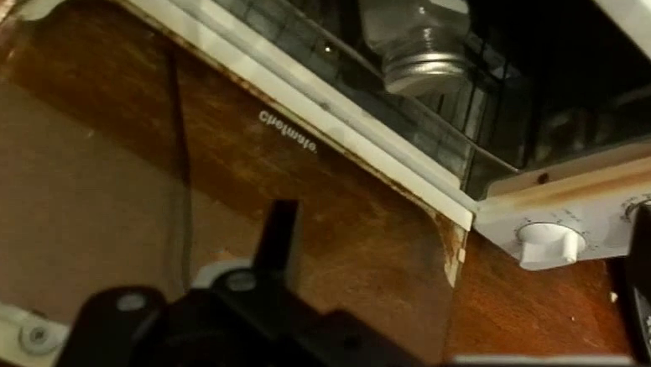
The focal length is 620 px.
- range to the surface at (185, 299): 11.8 centimeters
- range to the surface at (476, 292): 43.2 centimeters
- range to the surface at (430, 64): 29.6 centimeters
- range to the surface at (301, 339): 9.2 centimeters
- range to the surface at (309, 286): 35.6 centimeters
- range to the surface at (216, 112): 34.2 centimeters
